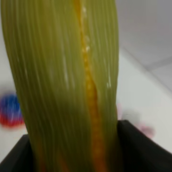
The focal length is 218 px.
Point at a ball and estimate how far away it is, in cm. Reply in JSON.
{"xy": [7, 111], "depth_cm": 34.5}
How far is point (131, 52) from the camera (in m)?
0.496
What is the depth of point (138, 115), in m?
0.478
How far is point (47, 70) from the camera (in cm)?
8.3
